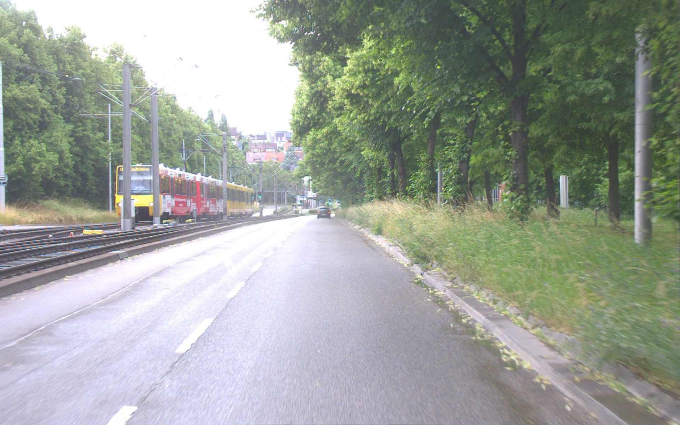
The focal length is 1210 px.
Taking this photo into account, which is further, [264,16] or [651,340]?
[264,16]

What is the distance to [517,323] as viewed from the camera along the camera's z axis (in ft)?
44.6

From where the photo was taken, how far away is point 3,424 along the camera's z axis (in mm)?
8055

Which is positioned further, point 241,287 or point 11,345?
point 241,287

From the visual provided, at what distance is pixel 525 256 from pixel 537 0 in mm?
5786

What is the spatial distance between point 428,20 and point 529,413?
12.9 metres

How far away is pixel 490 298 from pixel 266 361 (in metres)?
6.16

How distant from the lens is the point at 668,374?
7474mm

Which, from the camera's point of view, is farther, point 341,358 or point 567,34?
point 567,34

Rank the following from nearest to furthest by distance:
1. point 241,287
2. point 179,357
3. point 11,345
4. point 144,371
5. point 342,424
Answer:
1. point 342,424
2. point 144,371
3. point 179,357
4. point 11,345
5. point 241,287

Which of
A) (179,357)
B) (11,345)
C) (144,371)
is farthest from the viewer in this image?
(11,345)

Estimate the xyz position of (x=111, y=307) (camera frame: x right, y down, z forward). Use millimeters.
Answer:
(-2943, 1285, 15790)

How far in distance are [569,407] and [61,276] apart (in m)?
12.7

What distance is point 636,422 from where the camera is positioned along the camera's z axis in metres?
8.32

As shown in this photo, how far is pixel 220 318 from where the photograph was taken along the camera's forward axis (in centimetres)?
1467

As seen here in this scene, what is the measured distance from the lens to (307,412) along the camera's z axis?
8641 millimetres

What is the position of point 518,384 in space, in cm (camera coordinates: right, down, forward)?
(147, 143, 988)

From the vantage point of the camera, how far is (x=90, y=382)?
9.64 meters

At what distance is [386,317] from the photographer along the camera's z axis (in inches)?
593

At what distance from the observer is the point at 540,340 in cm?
1199

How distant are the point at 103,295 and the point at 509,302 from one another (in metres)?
5.99

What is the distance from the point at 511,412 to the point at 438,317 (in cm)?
658

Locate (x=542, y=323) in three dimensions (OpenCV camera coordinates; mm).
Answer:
(2109, 1176, 12487)
